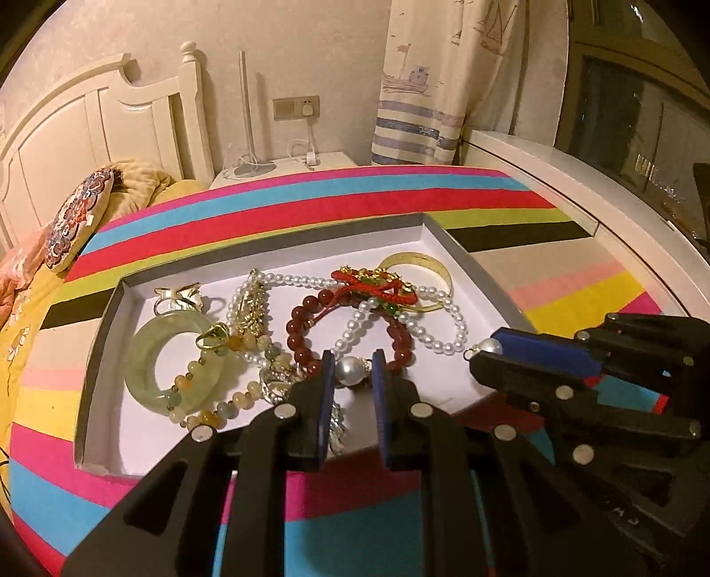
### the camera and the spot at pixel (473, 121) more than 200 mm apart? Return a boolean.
true

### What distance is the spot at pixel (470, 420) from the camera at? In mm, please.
135 mm

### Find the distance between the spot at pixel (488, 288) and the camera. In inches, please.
7.2 in

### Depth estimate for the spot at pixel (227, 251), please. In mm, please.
207 mm

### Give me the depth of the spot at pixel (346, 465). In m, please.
0.121 m

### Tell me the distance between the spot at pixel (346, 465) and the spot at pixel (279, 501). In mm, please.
84 mm

